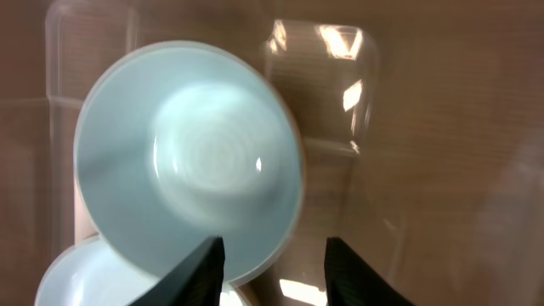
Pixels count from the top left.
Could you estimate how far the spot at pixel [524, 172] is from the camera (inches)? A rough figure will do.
7 inches.

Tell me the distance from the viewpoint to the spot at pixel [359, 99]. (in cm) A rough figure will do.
18 centimeters.

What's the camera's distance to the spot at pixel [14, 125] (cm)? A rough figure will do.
24 centimeters.

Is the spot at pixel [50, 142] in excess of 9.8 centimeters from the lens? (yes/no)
Yes.

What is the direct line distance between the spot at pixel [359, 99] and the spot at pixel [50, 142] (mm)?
251 millimeters.

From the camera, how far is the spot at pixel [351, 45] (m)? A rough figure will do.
0.18 meters.

